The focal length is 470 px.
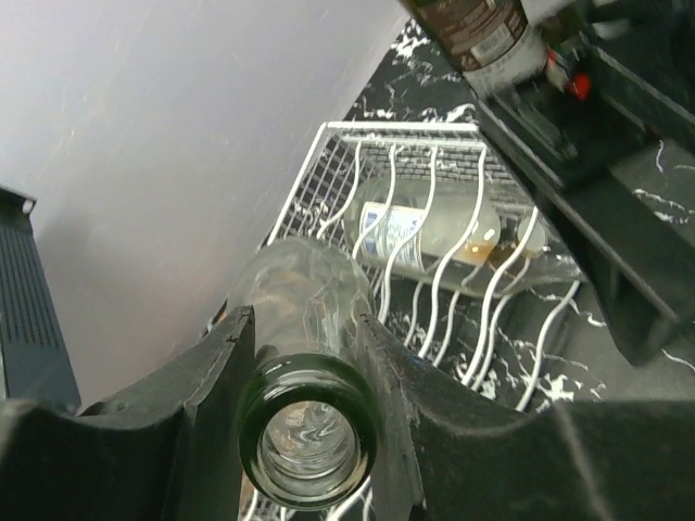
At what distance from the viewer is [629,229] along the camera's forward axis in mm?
153

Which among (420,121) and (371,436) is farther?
(420,121)

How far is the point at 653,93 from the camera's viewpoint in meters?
0.150

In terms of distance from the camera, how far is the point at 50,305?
34.2cm

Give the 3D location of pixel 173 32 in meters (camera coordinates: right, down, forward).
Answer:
(-0.191, -0.250, 0.501)

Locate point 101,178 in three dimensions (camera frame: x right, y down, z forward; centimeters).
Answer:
(-28.4, -9.5, 52.2)

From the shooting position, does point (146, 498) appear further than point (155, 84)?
No

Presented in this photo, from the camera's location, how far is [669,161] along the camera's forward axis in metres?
0.366

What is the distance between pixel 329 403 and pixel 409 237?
0.859 feet

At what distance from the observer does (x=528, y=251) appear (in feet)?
1.294

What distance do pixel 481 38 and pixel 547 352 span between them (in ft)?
0.826

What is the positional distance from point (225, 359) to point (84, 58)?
499mm

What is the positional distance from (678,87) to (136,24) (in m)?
0.502

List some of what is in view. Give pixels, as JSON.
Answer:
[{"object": "wine bottle", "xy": [307, 282]}, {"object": "white wire wine rack", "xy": [428, 145]}]

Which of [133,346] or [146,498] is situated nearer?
[146,498]

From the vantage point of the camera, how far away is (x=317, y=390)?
0.110 metres

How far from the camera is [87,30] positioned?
1.501 feet

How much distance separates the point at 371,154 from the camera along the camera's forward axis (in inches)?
16.01
